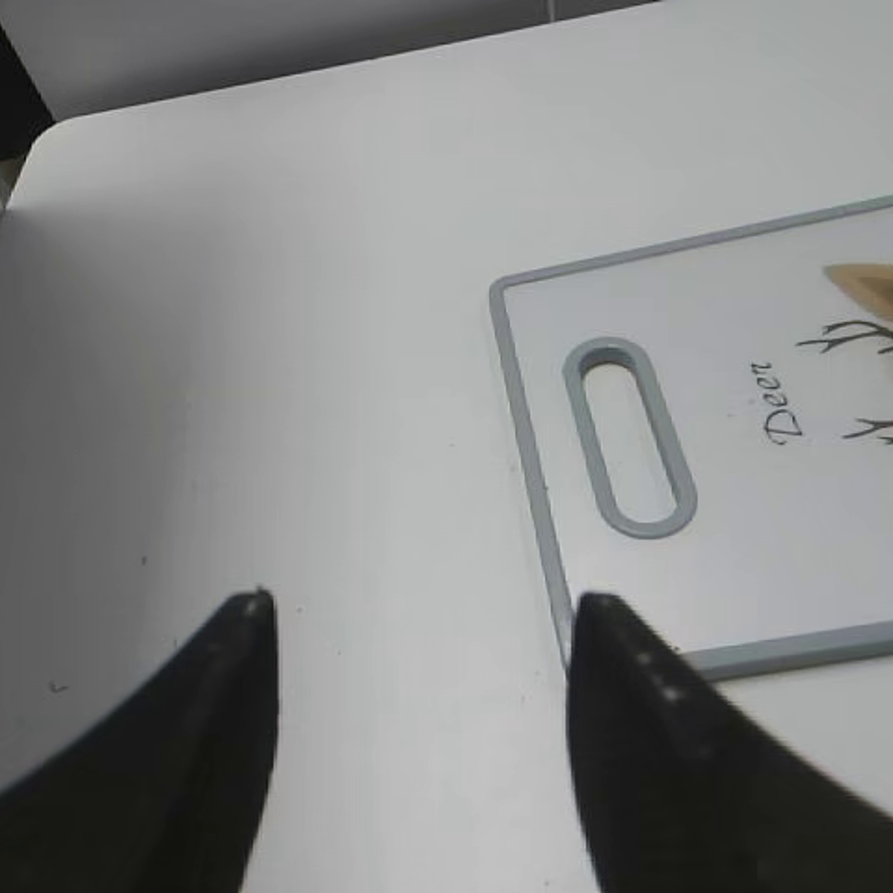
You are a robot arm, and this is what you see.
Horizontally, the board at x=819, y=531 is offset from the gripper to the right.
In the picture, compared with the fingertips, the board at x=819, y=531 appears higher.
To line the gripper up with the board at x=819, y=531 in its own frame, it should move 15 cm right and 9 cm down.
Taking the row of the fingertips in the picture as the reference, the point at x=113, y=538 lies above it.
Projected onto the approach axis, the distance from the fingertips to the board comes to 21 cm.
